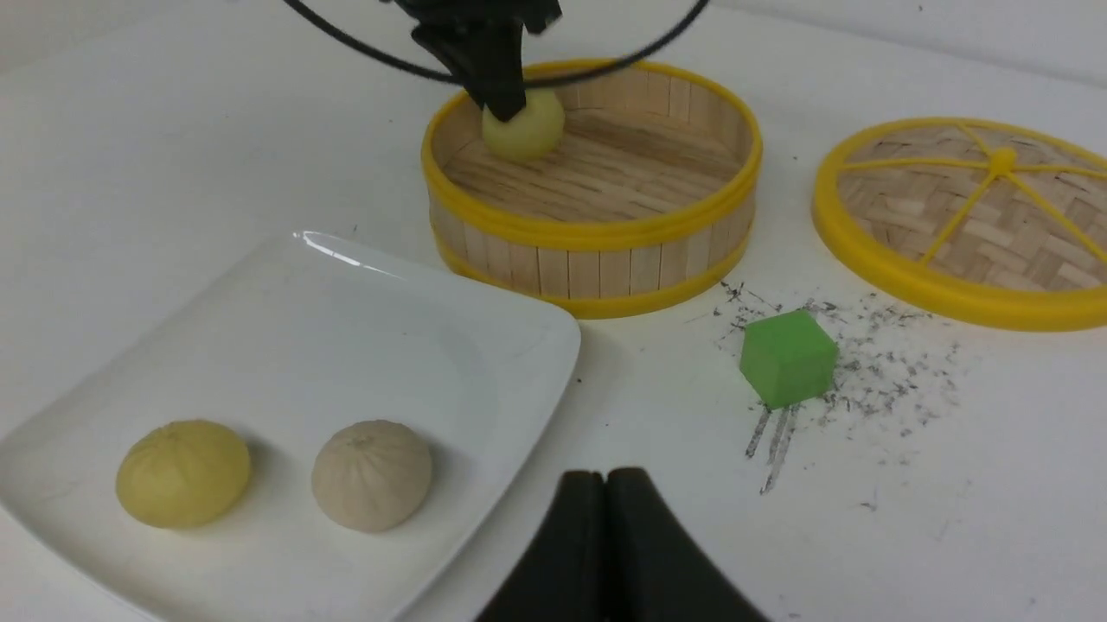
Of the green cube and the white plate, which has the smaller depth? It looks like the green cube is nearer.
Quick check: width of the green cube? Somewhere near 51 millimetres.
How far does the bamboo steamer basket seen at (601, 227) lie from the point of view of this shot? 435 millimetres, roughly.
